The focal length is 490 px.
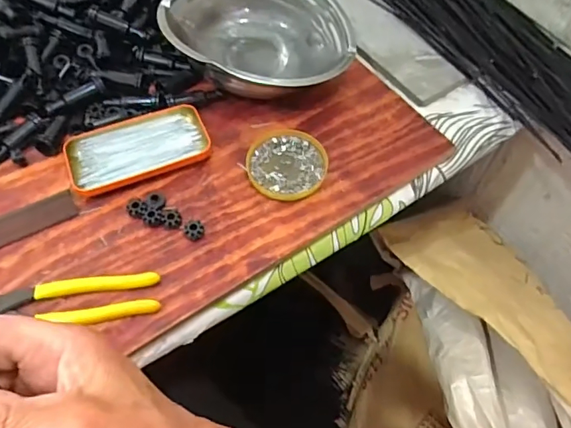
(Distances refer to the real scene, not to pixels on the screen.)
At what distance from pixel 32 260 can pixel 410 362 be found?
0.709 metres

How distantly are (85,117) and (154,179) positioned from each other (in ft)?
0.344

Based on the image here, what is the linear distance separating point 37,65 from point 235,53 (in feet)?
0.736

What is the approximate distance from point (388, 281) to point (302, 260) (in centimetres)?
52.2

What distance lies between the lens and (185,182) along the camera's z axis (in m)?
0.506

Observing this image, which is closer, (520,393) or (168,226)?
(168,226)

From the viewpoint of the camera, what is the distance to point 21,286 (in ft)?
1.449

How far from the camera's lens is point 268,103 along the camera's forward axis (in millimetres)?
572

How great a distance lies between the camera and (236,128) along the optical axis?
54.5 centimetres

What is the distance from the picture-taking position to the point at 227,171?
51.5 centimetres

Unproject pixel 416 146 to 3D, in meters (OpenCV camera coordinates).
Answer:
(0.145, -0.075, 0.545)

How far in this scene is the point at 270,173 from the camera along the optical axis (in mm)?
509

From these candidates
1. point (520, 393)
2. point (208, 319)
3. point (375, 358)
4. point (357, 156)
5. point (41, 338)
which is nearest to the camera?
point (41, 338)

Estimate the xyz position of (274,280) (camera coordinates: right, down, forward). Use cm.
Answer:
(-1.1, 6.6, 48.3)

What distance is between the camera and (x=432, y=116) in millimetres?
587

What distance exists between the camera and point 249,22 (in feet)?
2.015

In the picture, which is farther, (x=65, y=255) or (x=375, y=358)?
(x=375, y=358)

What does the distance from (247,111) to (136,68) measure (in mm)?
143

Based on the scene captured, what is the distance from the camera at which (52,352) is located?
0.213 m

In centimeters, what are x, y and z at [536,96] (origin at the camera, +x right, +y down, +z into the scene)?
(28.6, -13.4, 56.4)

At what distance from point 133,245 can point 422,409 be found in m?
0.699

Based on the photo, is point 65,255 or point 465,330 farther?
point 465,330

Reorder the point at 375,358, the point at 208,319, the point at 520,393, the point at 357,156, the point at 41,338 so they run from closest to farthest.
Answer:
the point at 41,338 → the point at 208,319 → the point at 357,156 → the point at 520,393 → the point at 375,358
